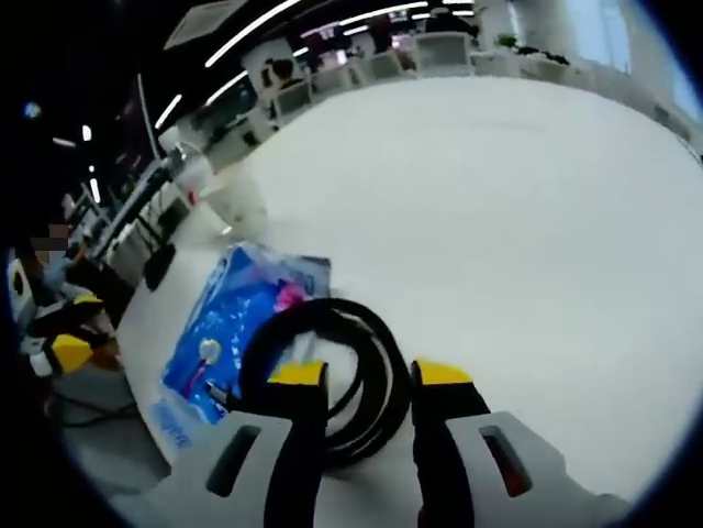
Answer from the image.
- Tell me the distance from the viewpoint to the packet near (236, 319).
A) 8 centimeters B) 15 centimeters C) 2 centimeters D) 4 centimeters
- B
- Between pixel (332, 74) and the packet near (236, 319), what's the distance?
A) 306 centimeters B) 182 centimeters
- A
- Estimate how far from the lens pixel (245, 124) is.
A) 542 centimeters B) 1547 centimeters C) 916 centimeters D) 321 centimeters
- D
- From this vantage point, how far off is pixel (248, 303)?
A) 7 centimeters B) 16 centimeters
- B
